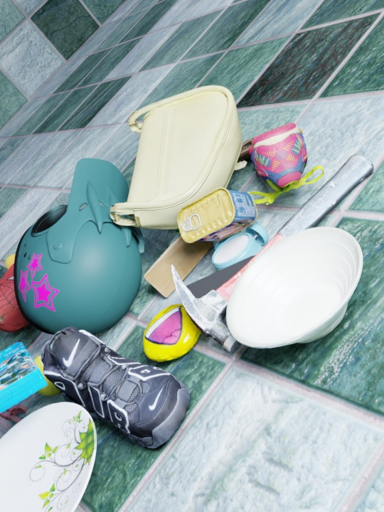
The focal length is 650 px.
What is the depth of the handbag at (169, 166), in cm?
100.6
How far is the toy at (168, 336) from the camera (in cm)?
89.5
